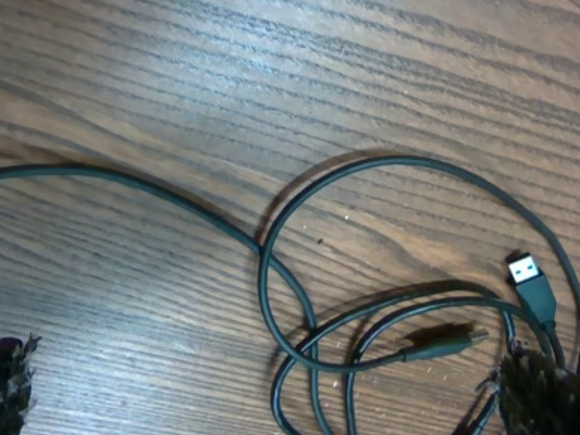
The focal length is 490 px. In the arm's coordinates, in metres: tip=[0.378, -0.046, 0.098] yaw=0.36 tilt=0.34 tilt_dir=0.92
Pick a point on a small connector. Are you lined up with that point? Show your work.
Small connector: pixel (528, 278)
Where the gripper would land: (194, 213)
Gap right in the image ≈ 0.169 m
Gap up in the image ≈ -0.048 m
Image right, in the arm's axes = (cos(yaw), sin(yaw)) = (cos(0.36), sin(0.36)) = (0.936, 0.352)
Image up, in the arm's axes = (-sin(yaw), cos(yaw)) = (-0.352, 0.936)
Move = gap right · image right + gap up · image up = 0.169 · (0.936, 0.352) + (-0.048) · (-0.352, 0.936) = (0.175, 0.015) m
New position = tip + move = (0.378, -0.046) + (0.175, 0.015) = (0.553, -0.031) m
Length of the move = √(0.175² + 0.015²) = 0.176 m
Lined up (within 0.02 m)? 0.176 ≥ 0.02, so no
